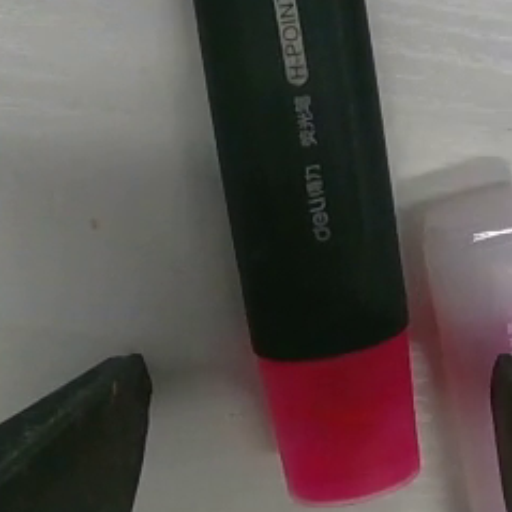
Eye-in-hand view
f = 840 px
Query: I want to know how far the pink cap near column 341, row 408 is from the lilac pen near column 489, row 236. Use cm. No need to be exact. Say it as you would aloud.
Result: Four centimetres
